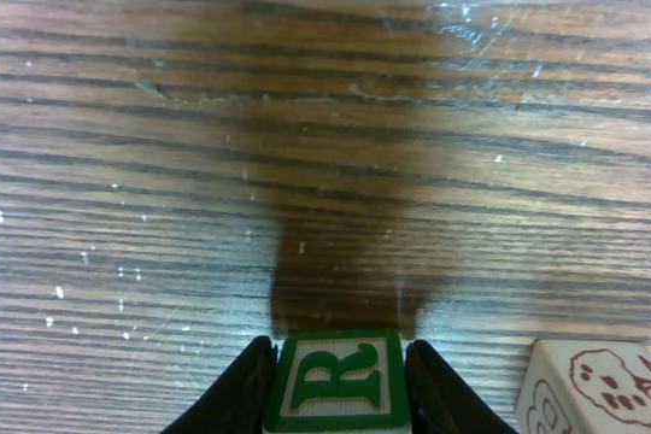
The whitish printed cube at (600, 389), relative to the gripper: left side or right side?
(1) left (2) right

2

How far is the green-R cube at (338, 393) from where the fingertips are? Give it in centimetres.

1.5 centimeters.

